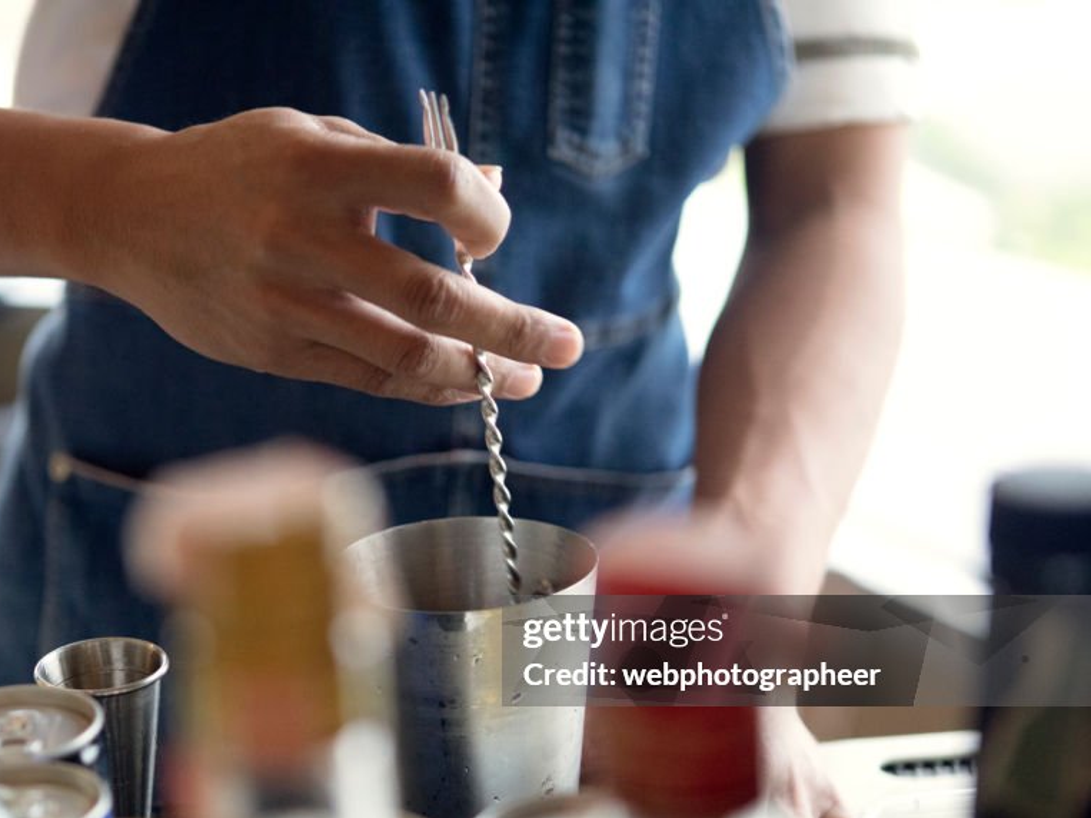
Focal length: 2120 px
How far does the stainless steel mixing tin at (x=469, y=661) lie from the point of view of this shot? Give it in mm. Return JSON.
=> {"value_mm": 736}
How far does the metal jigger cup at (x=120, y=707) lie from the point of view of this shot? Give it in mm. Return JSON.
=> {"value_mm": 734}
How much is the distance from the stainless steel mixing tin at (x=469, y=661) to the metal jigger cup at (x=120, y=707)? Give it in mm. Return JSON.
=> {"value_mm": 122}
